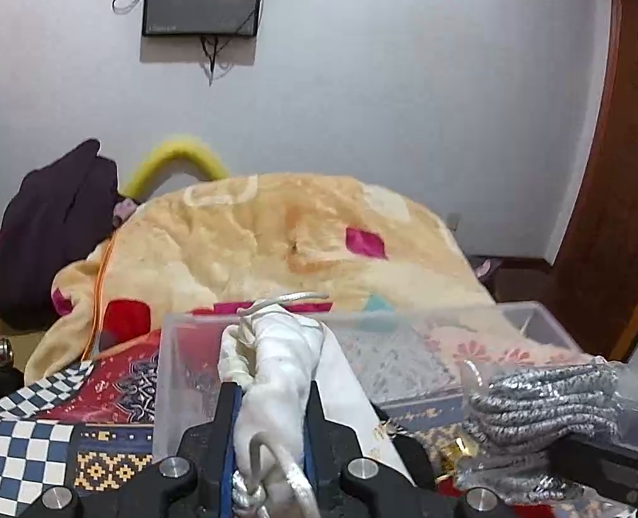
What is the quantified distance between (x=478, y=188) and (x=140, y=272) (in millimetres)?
1715

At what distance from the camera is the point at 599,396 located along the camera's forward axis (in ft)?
0.353

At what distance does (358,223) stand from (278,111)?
33.09 inches

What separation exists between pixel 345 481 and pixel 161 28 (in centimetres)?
139.8

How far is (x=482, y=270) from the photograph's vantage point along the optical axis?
4.895ft

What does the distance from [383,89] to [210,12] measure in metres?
0.737

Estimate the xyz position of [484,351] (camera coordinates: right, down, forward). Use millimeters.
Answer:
(122, 64, 257)

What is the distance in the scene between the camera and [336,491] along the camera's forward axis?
7.2cm

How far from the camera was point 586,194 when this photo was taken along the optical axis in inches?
73.82

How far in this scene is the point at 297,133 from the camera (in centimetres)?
146.4

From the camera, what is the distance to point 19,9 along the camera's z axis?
87.4 centimetres

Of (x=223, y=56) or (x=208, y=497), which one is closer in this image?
(x=208, y=497)

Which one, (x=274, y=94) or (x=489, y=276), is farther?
(x=489, y=276)

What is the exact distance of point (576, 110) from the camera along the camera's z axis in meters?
1.762

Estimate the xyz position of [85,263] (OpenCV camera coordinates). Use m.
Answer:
(-0.385, 0.000, 0.559)

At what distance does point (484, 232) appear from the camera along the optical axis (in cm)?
198.3

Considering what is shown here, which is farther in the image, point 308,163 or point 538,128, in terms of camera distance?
point 538,128
